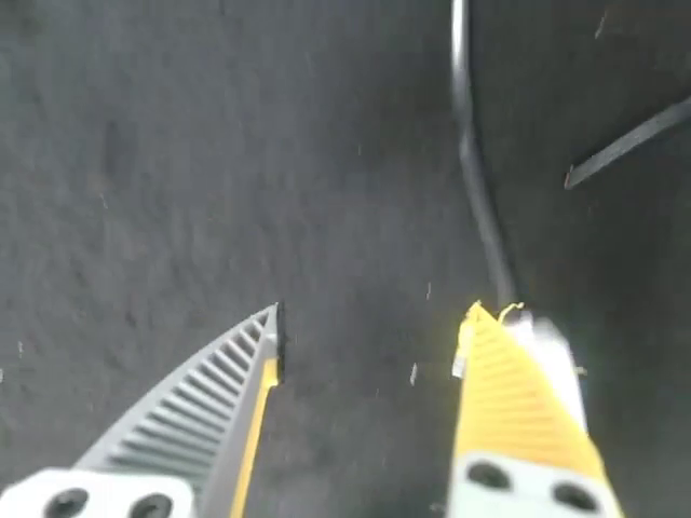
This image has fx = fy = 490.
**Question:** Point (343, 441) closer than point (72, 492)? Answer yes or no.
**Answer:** no

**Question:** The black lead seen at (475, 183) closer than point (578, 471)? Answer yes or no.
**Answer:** no

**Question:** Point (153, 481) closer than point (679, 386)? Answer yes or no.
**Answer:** yes

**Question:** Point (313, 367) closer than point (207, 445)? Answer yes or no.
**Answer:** no

